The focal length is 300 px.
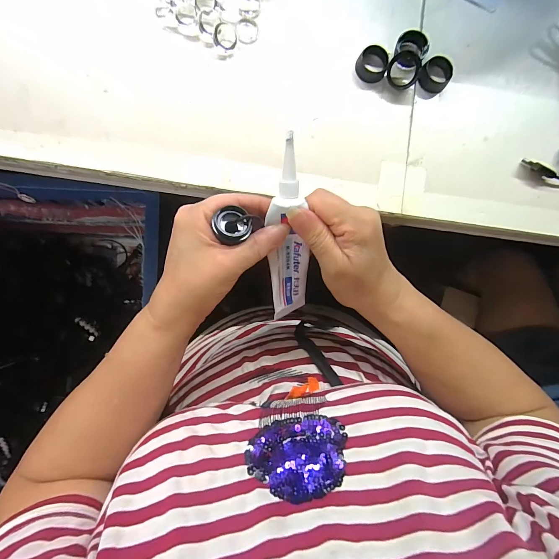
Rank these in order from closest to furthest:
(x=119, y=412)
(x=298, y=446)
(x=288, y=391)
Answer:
1. (x=298, y=446)
2. (x=119, y=412)
3. (x=288, y=391)

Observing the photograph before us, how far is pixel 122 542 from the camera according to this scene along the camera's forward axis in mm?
157

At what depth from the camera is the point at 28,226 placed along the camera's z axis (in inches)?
33.19

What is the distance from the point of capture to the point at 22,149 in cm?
25.0

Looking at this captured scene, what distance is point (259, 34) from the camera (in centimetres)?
27.1

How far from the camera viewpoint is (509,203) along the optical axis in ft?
0.931

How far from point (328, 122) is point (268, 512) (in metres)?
0.306

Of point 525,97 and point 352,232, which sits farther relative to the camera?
point 525,97

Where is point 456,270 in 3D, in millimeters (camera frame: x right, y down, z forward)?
(392, -21, 657)

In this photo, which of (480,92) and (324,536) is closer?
(324,536)

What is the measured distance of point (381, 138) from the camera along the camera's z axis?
27.9 cm

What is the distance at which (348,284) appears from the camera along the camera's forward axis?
0.746 ft

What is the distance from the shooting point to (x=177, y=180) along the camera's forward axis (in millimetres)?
263

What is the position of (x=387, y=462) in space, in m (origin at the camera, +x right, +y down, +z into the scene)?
(0.072, 0.123, 0.199)

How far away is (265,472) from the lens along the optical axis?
19.8 cm

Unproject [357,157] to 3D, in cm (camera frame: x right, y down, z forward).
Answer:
(7.3, -11.4, 27.7)

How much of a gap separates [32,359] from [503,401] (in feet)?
3.394

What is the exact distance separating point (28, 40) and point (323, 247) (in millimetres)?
314

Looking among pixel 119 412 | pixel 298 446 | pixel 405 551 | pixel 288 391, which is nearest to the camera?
pixel 405 551

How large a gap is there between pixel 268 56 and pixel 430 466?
1.170 ft

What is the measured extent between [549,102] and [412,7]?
16.4 cm

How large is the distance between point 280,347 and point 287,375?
0.107ft

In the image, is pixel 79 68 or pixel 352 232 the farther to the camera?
pixel 79 68
